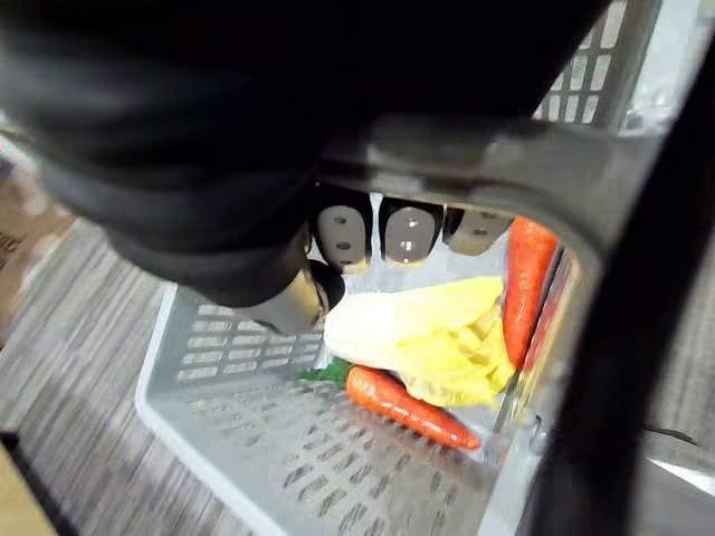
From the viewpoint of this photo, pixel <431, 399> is 29.8 cm away.
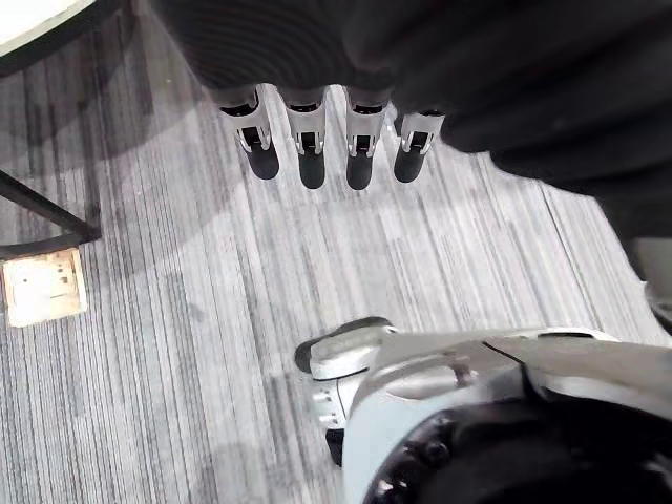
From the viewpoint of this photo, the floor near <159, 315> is 55.8 cm away.
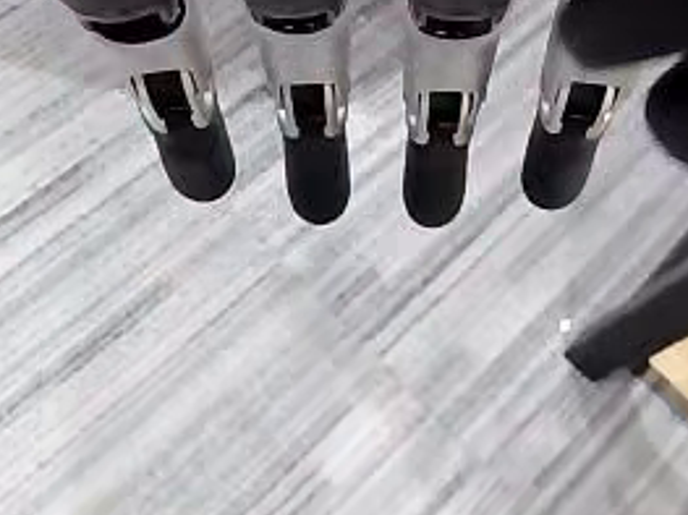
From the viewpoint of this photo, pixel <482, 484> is 59.5 cm away.
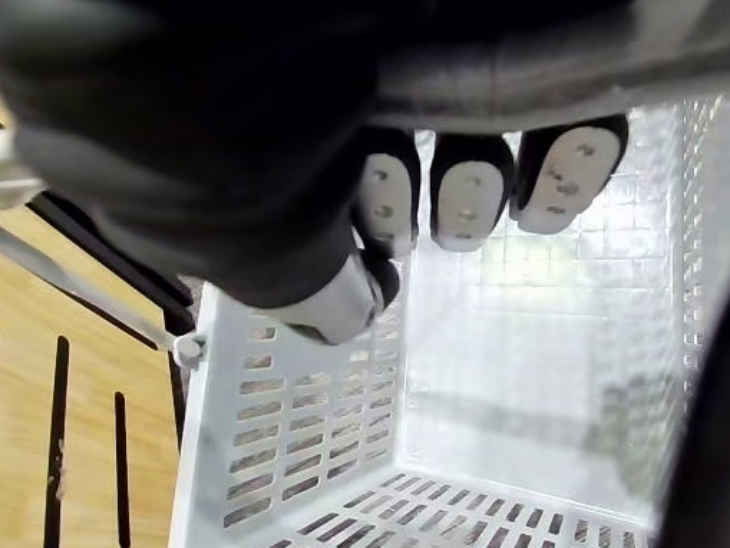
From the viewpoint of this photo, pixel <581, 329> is 31.4 cm away.
